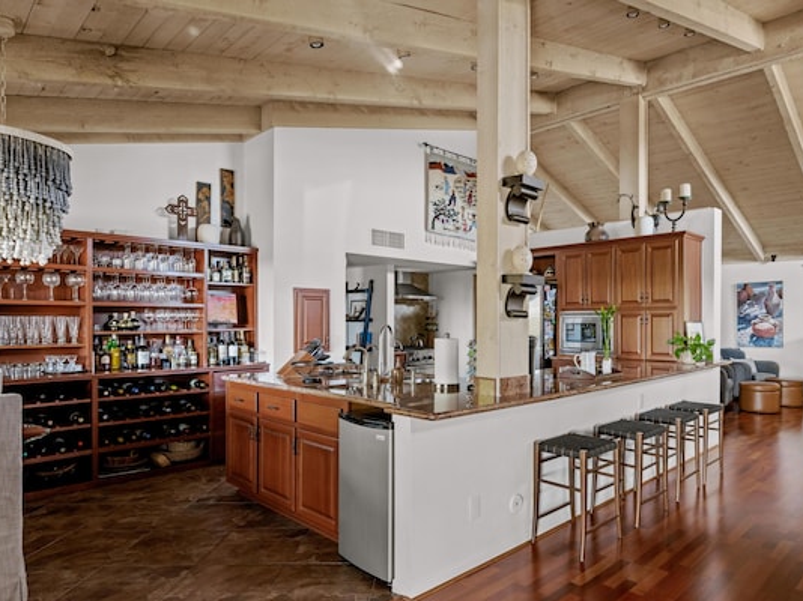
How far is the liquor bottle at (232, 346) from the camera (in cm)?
552.5
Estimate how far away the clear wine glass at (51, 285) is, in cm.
442.2
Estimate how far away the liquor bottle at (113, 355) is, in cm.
482.0
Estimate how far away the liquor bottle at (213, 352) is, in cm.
543.0
